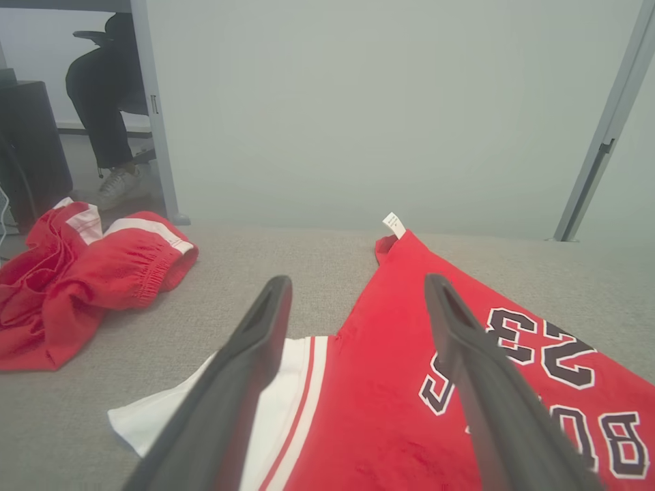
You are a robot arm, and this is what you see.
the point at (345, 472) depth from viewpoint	189 mm.
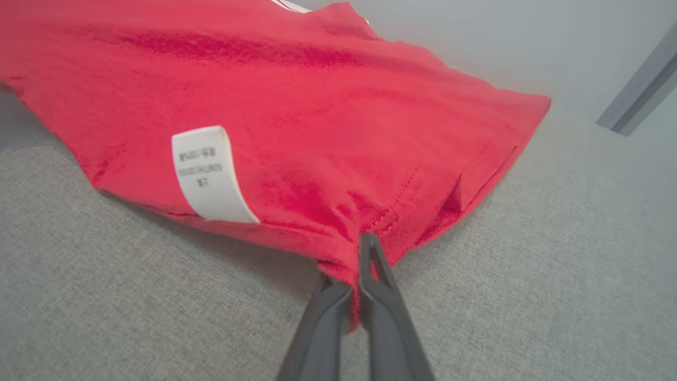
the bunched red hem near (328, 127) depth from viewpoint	217 mm.
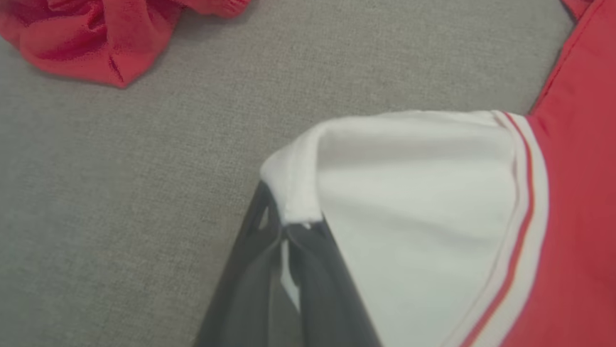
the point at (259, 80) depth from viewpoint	194 mm.
